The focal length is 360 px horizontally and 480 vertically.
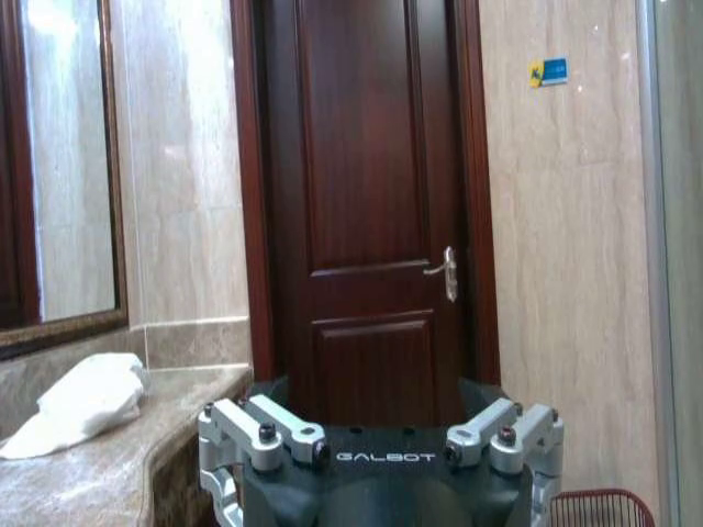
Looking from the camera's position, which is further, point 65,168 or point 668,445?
point 65,168

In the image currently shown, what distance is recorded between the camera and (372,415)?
1.330 m

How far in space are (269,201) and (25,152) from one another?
0.862m

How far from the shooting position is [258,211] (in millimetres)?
1211

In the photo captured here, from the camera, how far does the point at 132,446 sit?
0.708m

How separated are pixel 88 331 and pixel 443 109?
1.241m

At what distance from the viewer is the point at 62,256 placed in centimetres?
125.3

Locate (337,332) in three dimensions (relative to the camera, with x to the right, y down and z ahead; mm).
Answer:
(-65, 177, 1329)

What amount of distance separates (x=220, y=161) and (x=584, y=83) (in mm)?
1252

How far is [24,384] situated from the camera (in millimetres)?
814

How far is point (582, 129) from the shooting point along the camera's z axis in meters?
1.181

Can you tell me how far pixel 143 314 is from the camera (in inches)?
48.93

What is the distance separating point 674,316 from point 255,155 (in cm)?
143.1

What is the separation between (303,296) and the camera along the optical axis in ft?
4.373

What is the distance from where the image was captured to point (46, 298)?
4.077 ft

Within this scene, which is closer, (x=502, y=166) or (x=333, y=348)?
(x=502, y=166)

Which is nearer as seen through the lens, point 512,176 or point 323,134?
point 512,176

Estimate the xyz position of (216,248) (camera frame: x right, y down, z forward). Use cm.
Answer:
(-48.2, -5.2, 124.4)

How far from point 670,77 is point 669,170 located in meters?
0.225

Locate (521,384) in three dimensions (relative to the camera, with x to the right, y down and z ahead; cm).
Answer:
(55.7, 29.3, 119.4)

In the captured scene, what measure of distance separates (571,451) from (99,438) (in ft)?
4.369
